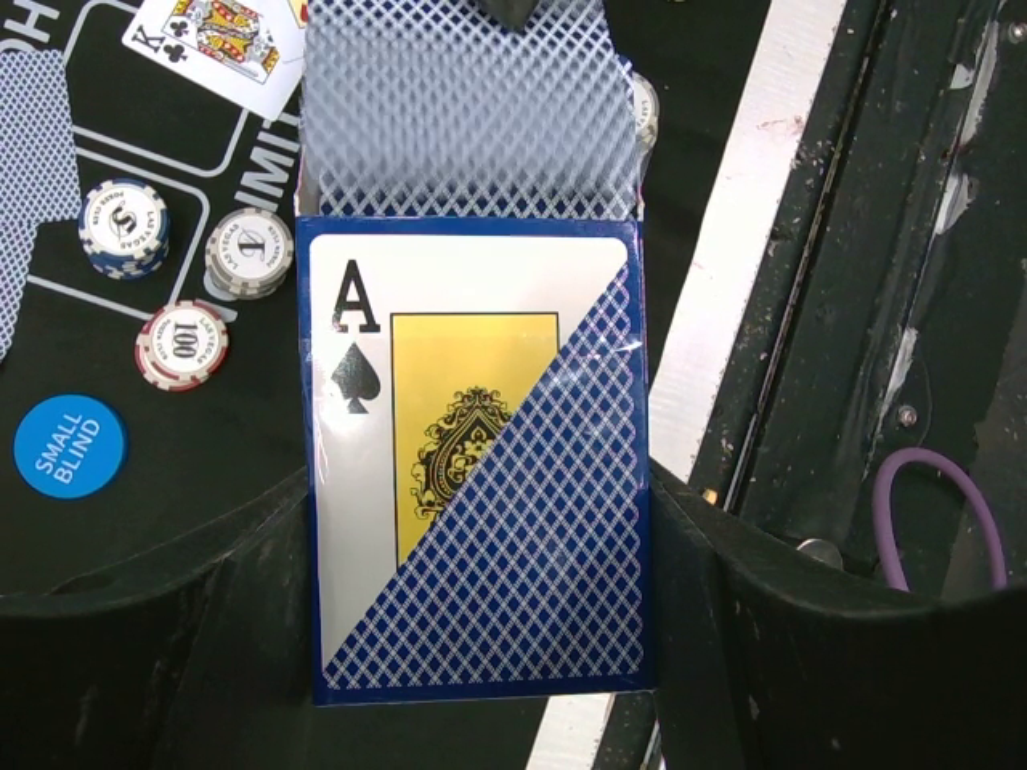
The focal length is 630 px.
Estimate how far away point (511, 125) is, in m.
0.122
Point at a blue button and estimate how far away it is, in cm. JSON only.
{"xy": [69, 441], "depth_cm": 30.3}
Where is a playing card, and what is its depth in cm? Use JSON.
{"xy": [241, 48], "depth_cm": 32.5}
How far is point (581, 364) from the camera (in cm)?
11.7
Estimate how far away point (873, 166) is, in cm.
36.0
